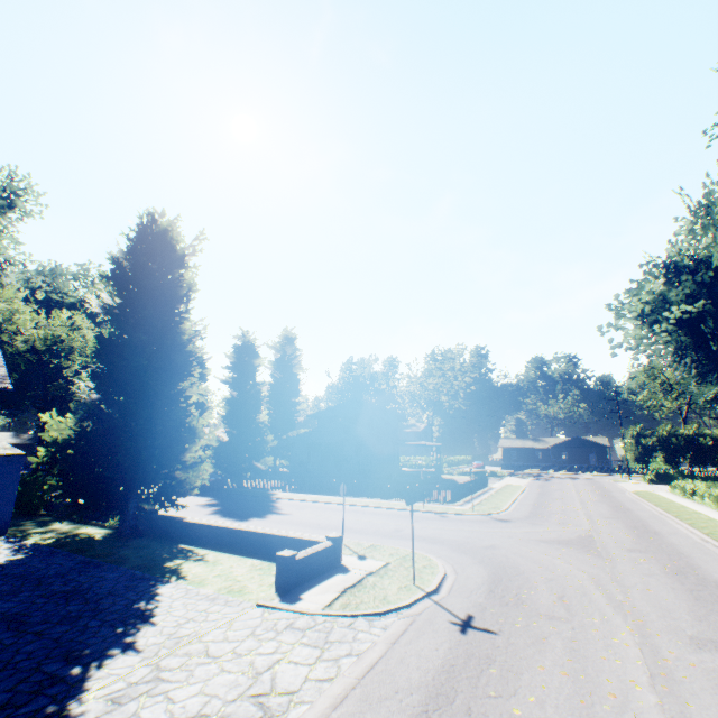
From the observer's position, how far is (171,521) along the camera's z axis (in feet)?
52.1

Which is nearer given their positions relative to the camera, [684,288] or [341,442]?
[684,288]

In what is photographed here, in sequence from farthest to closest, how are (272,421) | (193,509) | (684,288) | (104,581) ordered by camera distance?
(272,421) → (193,509) → (684,288) → (104,581)

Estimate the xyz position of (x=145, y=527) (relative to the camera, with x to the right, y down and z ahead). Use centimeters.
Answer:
(-983, 777, 1652)

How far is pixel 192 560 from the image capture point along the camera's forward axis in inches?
492

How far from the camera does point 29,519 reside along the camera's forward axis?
62.6 feet

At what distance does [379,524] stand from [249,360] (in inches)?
969

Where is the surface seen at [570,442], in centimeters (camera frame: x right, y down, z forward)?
(4256, 1682, 7225)

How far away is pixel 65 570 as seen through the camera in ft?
37.3

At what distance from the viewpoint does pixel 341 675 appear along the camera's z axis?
20.1 ft

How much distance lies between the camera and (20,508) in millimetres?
20922

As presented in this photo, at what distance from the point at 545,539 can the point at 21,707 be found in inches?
674

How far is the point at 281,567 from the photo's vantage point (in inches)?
388

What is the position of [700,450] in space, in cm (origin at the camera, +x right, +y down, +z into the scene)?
(4000, 1070, 4203)

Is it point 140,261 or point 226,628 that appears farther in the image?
point 140,261

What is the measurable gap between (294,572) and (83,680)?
16.0ft

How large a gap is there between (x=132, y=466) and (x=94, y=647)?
887 centimetres

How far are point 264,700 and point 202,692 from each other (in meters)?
1.01

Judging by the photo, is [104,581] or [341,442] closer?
[104,581]

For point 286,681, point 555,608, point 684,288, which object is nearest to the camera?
point 286,681

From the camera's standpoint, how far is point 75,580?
34.5ft

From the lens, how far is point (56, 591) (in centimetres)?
970

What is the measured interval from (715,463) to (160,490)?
5768cm
